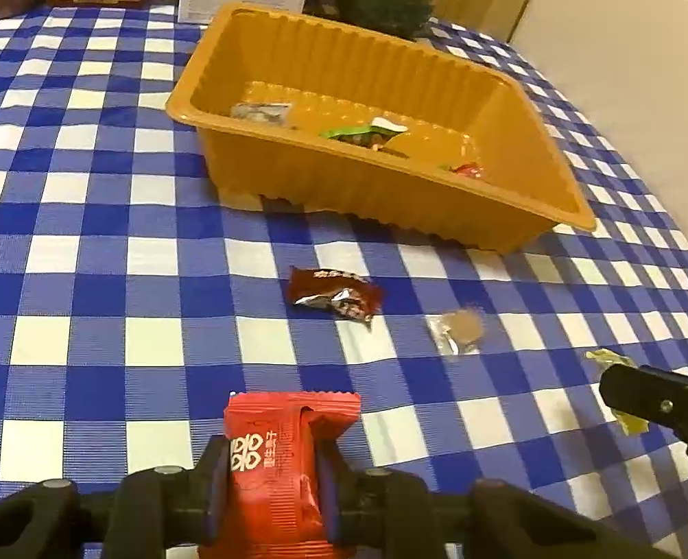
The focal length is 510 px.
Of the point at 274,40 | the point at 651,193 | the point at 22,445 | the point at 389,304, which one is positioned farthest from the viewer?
the point at 651,193

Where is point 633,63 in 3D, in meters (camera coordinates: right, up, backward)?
(0.399, 0.295, -0.567)

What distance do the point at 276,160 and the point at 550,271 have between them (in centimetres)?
22.2

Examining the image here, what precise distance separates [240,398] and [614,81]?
2.253 ft

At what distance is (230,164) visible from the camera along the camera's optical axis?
29.7cm

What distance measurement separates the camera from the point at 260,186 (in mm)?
315

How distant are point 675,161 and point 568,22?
28.4cm

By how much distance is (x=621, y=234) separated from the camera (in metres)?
0.461

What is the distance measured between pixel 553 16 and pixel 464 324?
2.142 feet

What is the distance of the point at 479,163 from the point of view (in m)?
0.446

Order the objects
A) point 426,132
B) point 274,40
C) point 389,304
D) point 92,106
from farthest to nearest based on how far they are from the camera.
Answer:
point 426,132 → point 274,40 → point 92,106 → point 389,304

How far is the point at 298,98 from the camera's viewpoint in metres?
0.428

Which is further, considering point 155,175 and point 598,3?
point 598,3

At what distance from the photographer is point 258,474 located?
13.3 cm

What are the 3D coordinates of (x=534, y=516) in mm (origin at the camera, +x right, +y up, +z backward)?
(35, -41, -80)

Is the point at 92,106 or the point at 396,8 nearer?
the point at 92,106

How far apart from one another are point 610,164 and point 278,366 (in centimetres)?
52.8

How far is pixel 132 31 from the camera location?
44.3 centimetres

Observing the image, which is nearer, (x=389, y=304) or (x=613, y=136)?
(x=389, y=304)

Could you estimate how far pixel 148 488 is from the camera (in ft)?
0.276

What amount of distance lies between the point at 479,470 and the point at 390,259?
141 mm

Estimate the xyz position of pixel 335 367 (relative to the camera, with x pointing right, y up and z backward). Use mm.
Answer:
(-4, -44, -257)

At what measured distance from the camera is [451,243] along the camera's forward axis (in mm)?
353
